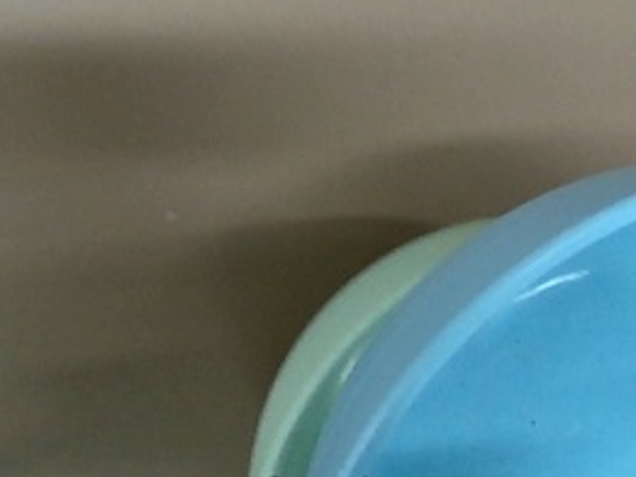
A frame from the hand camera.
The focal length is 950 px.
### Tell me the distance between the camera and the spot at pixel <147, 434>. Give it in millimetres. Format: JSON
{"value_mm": 248}

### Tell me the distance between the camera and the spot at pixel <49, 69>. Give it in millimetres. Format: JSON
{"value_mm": 212}

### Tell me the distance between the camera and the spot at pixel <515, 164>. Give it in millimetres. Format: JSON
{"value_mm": 256}

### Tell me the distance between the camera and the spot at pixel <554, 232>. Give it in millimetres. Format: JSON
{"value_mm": 117}

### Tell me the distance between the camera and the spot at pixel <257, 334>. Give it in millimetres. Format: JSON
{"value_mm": 249}

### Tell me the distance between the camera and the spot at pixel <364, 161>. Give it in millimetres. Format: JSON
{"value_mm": 242}

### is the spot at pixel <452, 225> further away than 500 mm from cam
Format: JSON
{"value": false}

